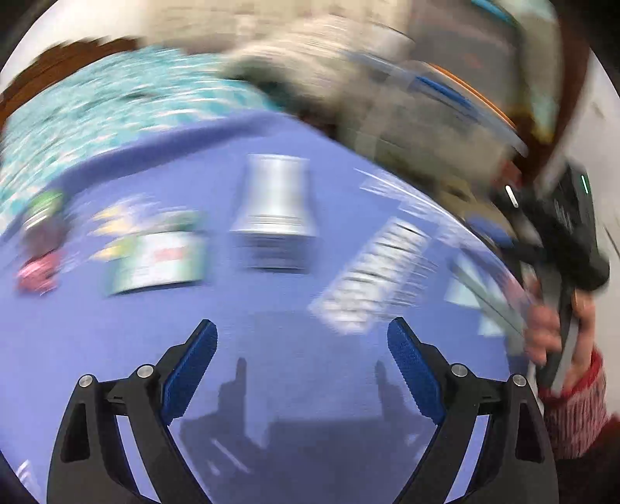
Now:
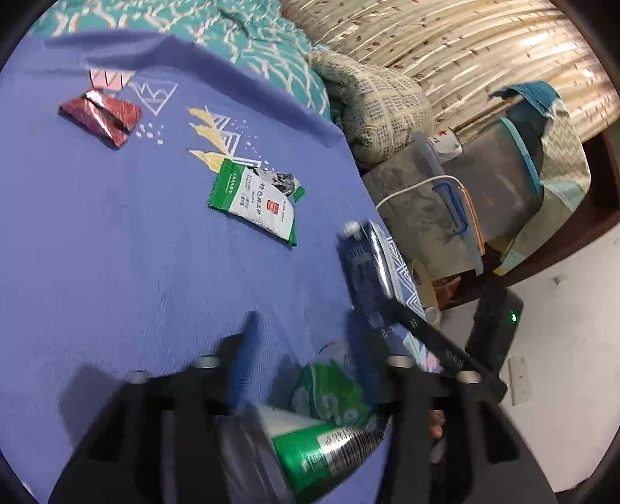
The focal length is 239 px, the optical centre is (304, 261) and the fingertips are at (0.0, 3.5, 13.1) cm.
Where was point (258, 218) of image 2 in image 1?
[158, 277]
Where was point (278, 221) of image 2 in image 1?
[181, 266]
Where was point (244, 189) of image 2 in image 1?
[140, 257]
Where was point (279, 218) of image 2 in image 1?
[183, 260]
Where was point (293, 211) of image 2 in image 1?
[204, 241]
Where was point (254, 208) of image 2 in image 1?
[154, 269]
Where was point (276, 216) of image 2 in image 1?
[179, 262]
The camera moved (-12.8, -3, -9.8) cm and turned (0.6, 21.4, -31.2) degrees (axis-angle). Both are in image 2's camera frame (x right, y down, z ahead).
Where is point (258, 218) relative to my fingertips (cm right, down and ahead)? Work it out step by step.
Match in image 1: (158, 277)
Lens distortion: too large to triangulate
Estimated depth ~ 21.8 cm
Right of the camera = (x - centre x) * depth / focal length = (258 - 304) * 21.8 / 239 = -4.2 cm
Down from the camera = (y - centre y) * depth / focal length = (218 - 261) * 21.8 / 239 = -3.9 cm
Offset = (right, down, depth) - fingertips = (-4.2, -3.9, 21.8) - (0.0, 3.5, 13.1) = (-4.2, -7.4, 8.7) cm
Between the fingers? no
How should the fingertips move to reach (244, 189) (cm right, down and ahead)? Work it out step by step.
Match in image 1: (140, 257)
Lens distortion: too large to triangulate
Estimated depth ~ 21.9 cm
Right of the camera ~ -5.8 cm
Down from the camera ~ -7.0 cm
Offset = (right, down, depth) - fingertips = (-5.8, -7.0, 21.9) - (0.0, 3.5, 13.1) = (-5.8, -10.5, 8.8) cm
Between the fingers? no
